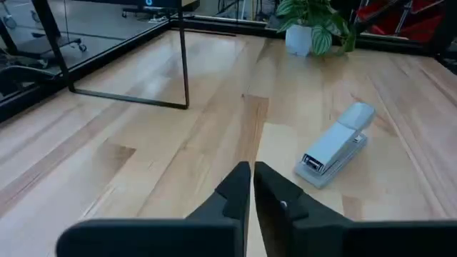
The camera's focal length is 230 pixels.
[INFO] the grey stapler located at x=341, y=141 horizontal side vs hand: right
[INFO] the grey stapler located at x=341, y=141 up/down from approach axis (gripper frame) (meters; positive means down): 0.040
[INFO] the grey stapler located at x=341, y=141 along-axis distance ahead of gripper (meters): 0.133
